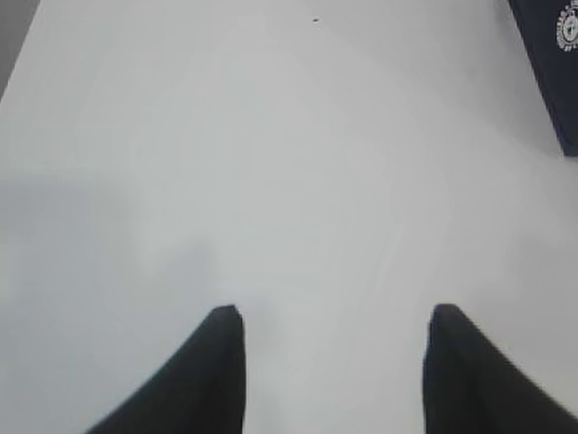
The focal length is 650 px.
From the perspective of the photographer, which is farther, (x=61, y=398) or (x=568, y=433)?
(x=61, y=398)

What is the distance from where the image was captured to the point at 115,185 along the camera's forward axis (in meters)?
0.397

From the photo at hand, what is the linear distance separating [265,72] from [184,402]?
39.7 cm

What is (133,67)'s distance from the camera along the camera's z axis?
46.0 cm

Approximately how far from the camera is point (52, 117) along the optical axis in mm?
428

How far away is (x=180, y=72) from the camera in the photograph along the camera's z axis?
0.459 meters

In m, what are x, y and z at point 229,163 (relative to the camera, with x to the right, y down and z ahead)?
(-0.037, -0.034, 0.411)

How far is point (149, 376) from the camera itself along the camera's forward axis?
0.328 m

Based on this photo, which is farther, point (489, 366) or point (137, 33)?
point (137, 33)

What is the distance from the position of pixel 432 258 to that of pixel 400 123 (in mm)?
110

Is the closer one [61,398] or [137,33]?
[61,398]

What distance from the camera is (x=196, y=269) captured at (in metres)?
0.364

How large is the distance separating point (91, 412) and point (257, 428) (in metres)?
0.078

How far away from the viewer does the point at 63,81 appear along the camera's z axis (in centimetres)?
44.9

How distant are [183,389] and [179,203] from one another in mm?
307

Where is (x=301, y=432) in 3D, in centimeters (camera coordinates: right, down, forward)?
(0.6, 10.1, 31.3)

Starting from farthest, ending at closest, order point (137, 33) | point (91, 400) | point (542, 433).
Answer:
point (137, 33) > point (91, 400) > point (542, 433)

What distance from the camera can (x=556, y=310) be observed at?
355 millimetres

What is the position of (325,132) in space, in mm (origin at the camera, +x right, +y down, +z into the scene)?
(24, -56, 430)

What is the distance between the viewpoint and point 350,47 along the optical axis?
48.4cm

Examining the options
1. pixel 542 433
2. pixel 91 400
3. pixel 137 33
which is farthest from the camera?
pixel 137 33

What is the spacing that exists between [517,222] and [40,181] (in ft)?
0.937

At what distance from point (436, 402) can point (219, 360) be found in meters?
0.038
